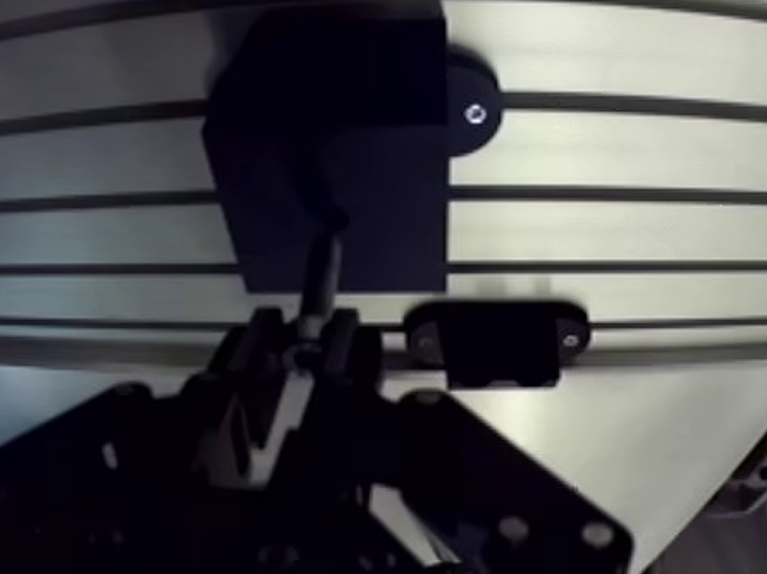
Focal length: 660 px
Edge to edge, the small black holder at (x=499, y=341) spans 4.6 cm.
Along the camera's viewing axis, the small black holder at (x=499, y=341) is 35.2 cm out.
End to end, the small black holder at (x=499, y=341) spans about 10.2 cm.
